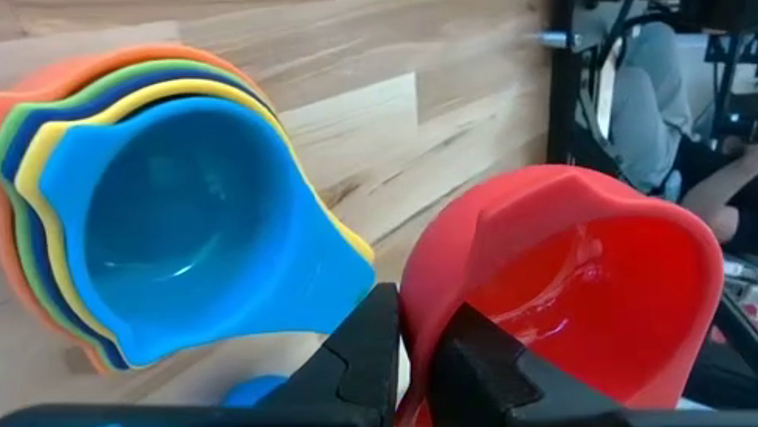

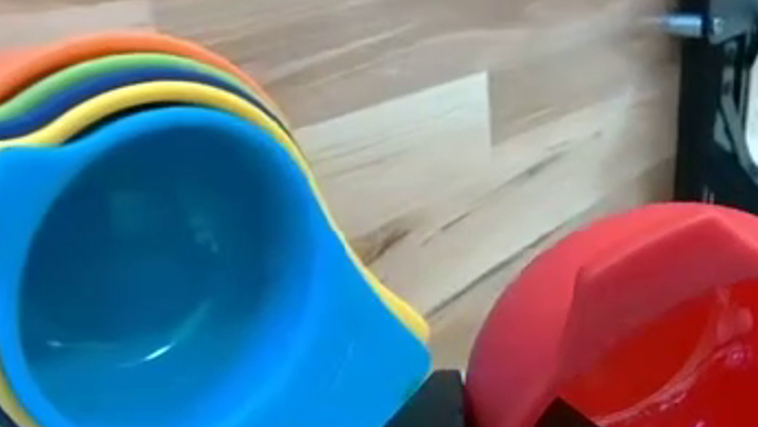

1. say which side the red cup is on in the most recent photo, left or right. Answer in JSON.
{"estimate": "right"}
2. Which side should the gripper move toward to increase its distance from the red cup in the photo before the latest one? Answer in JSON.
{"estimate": "left"}
